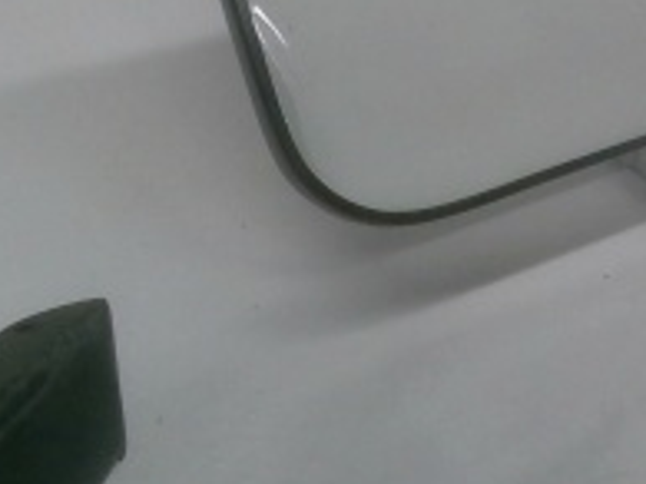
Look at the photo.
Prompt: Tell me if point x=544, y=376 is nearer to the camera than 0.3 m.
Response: yep

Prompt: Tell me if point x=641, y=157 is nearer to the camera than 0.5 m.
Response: yep

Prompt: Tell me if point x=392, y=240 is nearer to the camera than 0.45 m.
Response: yep

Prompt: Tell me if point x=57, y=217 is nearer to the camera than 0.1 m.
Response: nope

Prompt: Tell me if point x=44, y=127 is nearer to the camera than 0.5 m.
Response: yep

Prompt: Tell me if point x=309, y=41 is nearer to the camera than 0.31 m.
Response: yep

